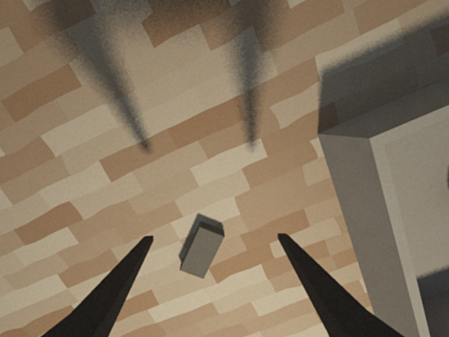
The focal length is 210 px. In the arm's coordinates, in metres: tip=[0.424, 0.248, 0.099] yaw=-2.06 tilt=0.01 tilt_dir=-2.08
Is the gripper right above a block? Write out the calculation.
Block: pixel (202, 249)
Where the gripper would land: (213, 200)
Error right in the picture ≈ -0.011 m
Error up in the picture ≈ -0.042 m
Picture right, in the arm's axes = (cos(yaw), sin(yaw)) = (cos(-2.06), sin(-2.06)) = (-0.470, -0.883)
Picture up, in the arm's axes = (-sin(yaw), cos(yaw)) = (0.883, -0.470)
Move = error right · picture right + error up · picture up = -0.011 · (-0.470, -0.883) + (-0.042) · (0.883, -0.470) = (-0.032, 0.029) m
Target = tip + move = (0.424, 0.248) + (-0.032, 0.029) = (0.392, 0.277) m
Distance to move = √((-0.032)² + 0.029²) = 0.043 m
Lined up (within 0.02 m)? 0.043 ≥ 0.02, so no
